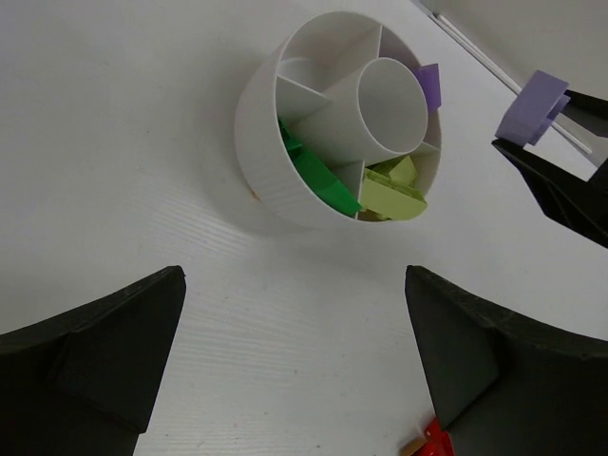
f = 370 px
Input: Exercise: find the lateral displacement from the fingertips to the white divided dish at x=315, y=71. Use cm.
Output: 1.4 cm right.
Input: Could you estimate how far the white divided dish at x=315, y=71 is from the camera?
A: 64.2 cm
B: 31.8 cm
Output: B
